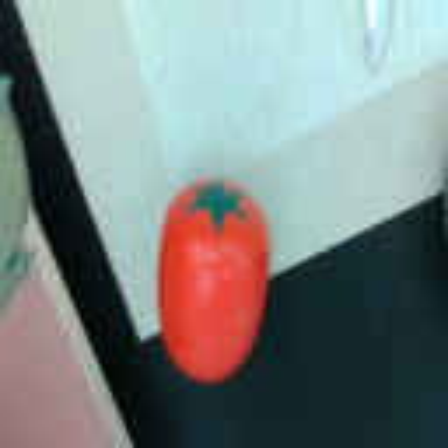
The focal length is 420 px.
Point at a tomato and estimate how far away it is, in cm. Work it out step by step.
Location: (215, 260)
Opposite edges: (159, 280), (267, 280)
Apparent span = 267 − 159 = 108 px
True span ≈ 4.4 cm
Depth = focal length × true span ÷ apparent span = 420 × 4.4 ÷ 108 = 17.1 cm
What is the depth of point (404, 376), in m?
0.223
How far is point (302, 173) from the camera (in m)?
0.194
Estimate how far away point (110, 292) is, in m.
0.211
